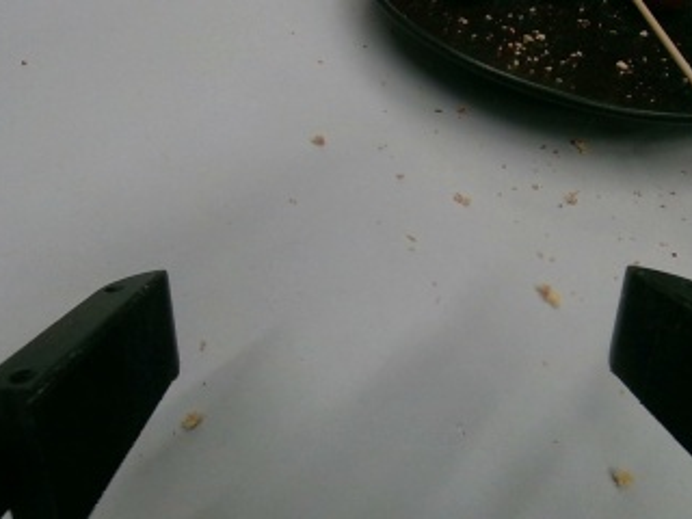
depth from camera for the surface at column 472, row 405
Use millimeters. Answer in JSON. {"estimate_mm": 118}
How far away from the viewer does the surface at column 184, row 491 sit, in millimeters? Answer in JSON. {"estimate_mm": 103}
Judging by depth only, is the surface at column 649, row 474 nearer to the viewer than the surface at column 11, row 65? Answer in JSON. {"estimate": true}
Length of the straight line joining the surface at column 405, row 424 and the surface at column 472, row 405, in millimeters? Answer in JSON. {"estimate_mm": 18}
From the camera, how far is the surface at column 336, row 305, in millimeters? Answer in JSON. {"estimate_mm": 132}
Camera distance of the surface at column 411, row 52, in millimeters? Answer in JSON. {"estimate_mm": 203}
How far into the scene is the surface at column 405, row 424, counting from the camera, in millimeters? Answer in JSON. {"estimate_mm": 115}
